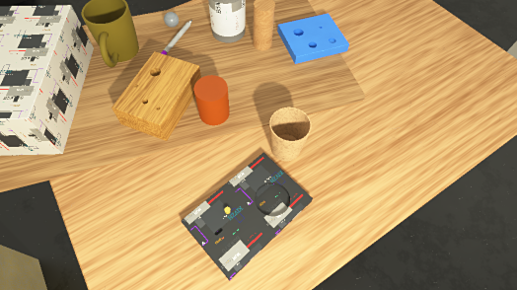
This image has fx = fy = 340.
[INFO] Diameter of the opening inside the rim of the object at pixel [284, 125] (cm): 5
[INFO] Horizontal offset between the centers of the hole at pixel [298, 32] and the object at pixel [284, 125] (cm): 23
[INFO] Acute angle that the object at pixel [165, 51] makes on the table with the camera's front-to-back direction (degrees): 22
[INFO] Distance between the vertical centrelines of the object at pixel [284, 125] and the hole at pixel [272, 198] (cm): 9
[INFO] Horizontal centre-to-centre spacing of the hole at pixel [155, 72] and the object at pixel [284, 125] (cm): 22
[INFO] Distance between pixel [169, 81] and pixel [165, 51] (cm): 11
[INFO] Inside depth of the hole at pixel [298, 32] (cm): 1
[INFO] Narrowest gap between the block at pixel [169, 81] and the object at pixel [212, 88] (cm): 2
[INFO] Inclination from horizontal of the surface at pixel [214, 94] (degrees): 1
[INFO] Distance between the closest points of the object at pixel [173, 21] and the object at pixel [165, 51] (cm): 1
